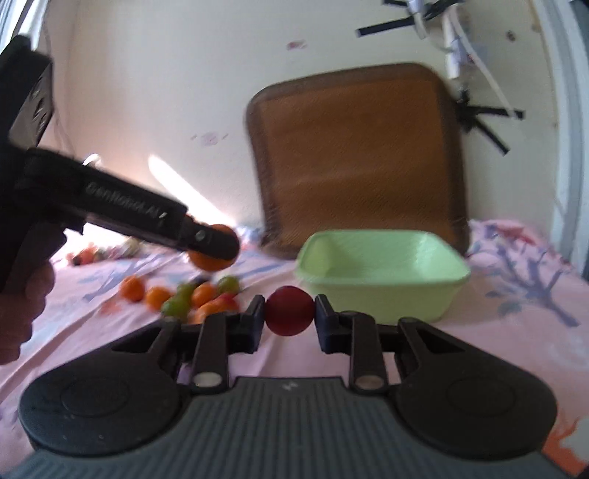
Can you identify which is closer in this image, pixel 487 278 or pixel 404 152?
pixel 487 278

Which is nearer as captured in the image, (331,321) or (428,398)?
(428,398)

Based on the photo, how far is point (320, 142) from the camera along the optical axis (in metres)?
0.469

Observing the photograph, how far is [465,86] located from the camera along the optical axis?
0.367m

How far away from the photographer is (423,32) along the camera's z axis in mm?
309

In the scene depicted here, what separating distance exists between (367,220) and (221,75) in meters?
0.417

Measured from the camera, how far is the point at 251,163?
53.1 centimetres

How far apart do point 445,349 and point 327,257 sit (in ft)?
1.026

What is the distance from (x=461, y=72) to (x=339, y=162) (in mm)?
287

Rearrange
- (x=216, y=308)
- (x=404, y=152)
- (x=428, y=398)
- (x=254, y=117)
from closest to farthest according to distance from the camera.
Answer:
(x=428, y=398) < (x=216, y=308) < (x=404, y=152) < (x=254, y=117)

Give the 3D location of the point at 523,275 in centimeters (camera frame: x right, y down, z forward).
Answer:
(34.3, 5.5, 28.9)

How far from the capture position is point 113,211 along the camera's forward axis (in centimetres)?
16.1

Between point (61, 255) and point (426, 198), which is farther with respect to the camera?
point (61, 255)

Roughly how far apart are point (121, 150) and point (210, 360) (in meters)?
0.737

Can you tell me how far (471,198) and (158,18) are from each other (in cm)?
83.0

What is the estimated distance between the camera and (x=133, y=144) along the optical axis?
59.2 centimetres

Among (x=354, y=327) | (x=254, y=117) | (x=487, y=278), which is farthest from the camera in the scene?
(x=254, y=117)

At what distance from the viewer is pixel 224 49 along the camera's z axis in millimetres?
467

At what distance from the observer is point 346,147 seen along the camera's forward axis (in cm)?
45.9

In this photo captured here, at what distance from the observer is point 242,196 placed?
1.836 ft

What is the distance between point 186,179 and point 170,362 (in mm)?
574

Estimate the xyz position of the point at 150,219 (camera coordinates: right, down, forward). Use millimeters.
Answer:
(-101, -13, 182)

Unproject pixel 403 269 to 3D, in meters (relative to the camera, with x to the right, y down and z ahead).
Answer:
(0.160, 0.046, 0.360)
